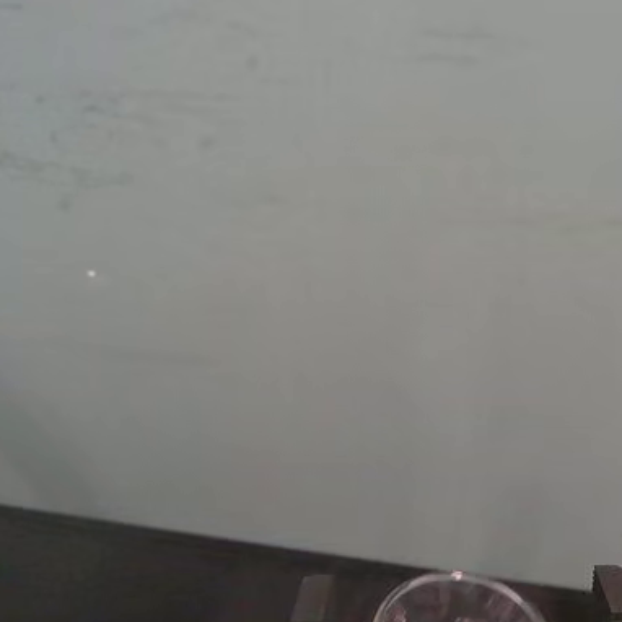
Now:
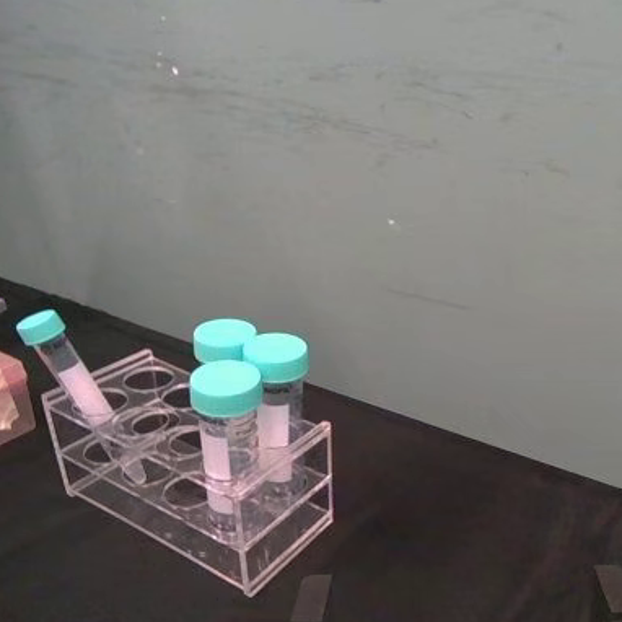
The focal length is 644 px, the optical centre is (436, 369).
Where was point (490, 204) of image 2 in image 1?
[206, 242]
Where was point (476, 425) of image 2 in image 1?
[237, 490]
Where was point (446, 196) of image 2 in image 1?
[153, 237]
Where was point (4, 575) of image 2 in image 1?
out of view
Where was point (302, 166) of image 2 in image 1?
out of view
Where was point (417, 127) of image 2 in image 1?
[102, 159]
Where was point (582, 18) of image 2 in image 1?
[270, 30]
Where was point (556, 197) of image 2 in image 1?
[277, 229]
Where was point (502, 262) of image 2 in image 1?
[231, 307]
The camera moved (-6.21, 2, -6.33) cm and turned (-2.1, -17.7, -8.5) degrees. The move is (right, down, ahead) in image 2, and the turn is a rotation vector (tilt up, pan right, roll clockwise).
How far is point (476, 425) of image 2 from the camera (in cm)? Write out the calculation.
Match in image 1: (237, 490)
Lens distortion: small
With the camera's turn undone = (237, 490) rotated by (2.1, 17.7, 8.5) degrees = (429, 446)
Disparity in x = 429 - 476 = -47 px
Pixels from centre = 429 - 436 = -7 px
Depth = (focal length * move right - pixels from centre * move ahead) / disparity = (644 * (-6.21) - (-7) * (-6.33)) / (-47) = (-3999.24 - 44.31) / (-47) = -4043.55 / (-47) = 86.0 cm
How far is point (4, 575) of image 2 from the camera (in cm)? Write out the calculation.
Match in image 1: out of view, so can't triangulate
Depth by eye ≈ 34.8 cm
